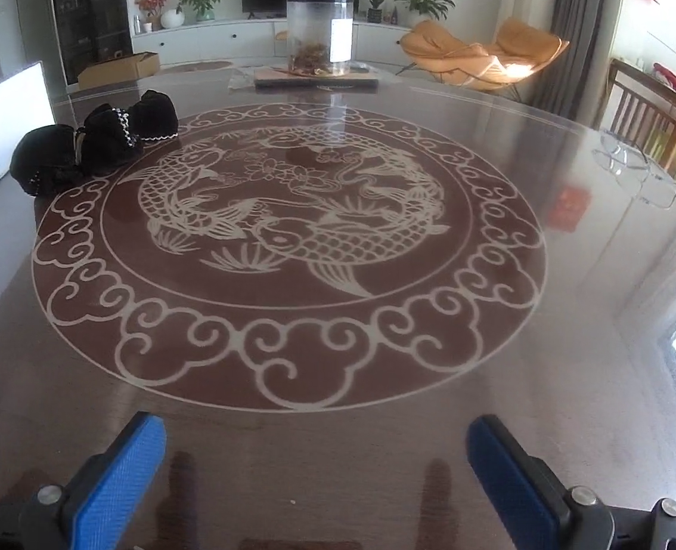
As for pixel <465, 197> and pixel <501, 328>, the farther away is pixel <465, 197>.
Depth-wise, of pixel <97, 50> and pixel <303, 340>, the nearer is pixel <303, 340>.
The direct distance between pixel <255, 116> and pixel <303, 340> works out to 10.7 in.
